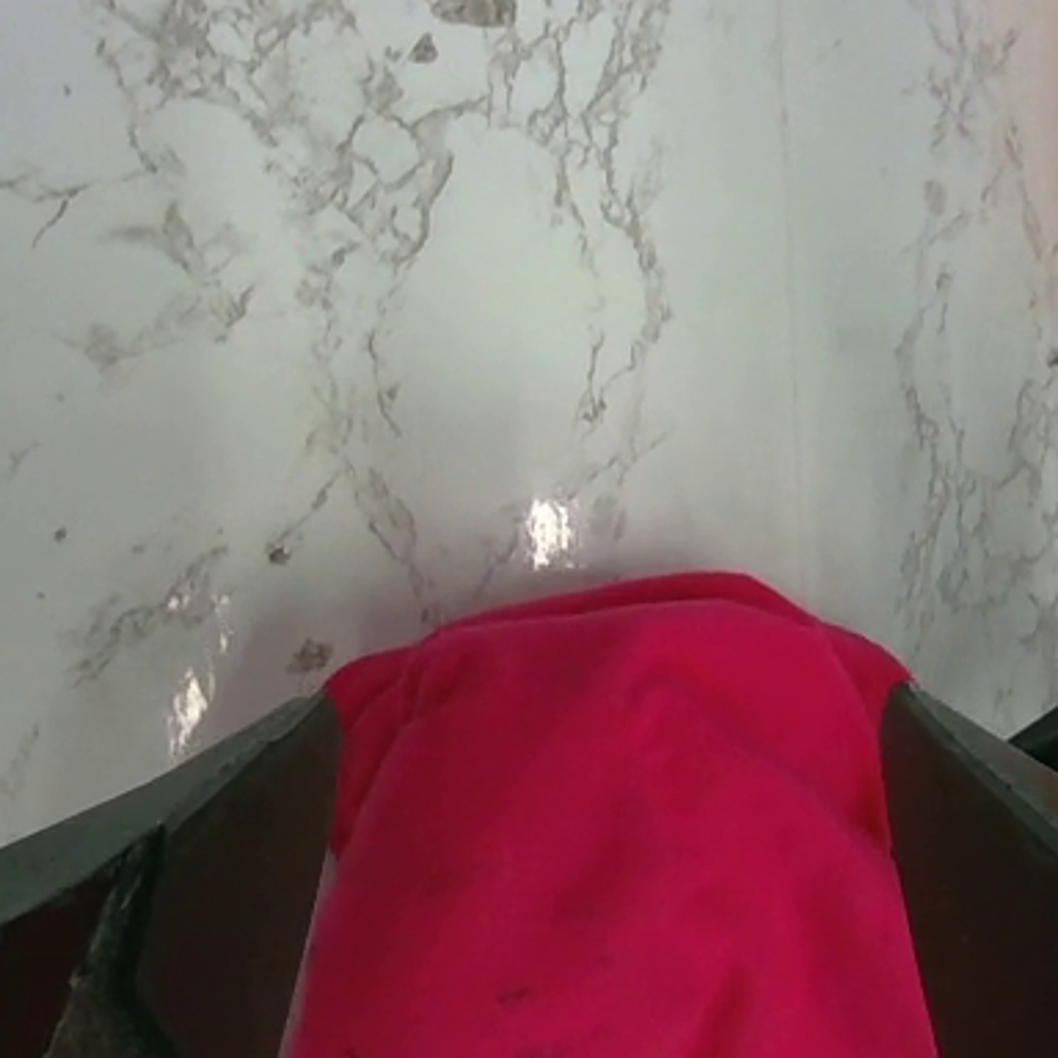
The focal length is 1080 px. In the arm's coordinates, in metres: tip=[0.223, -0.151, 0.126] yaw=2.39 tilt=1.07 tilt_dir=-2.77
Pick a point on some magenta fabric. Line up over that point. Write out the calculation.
Magenta fabric: at (615, 1004)
Going straight down, the gripper lands at: (283, 680)
Offset right in the picture: about 0.040 m
Offset up in the picture: about -0.062 m
Picture right, in the arm's axes = (cos(yaw), sin(yaw)) = (cos(2.39), sin(2.39)) = (-0.731, 0.683)
Picture up, in the arm's axes = (-sin(yaw), cos(yaw)) = (-0.683, -0.731)
Move = offset right * picture right + offset up * picture up = 0.040 * (-0.731, 0.683) + (-0.062) * (-0.683, -0.731) = (0.013, 0.073) m
Goal = tip + move = (0.223, -0.151) + (0.013, 0.073) = (0.236, -0.078) m
Distance to move = sqrt(0.013^2 + 0.073^2) = 0.074 m
Lined up before the move (within 0.02 m)? 0.074 >= 0.02, so no
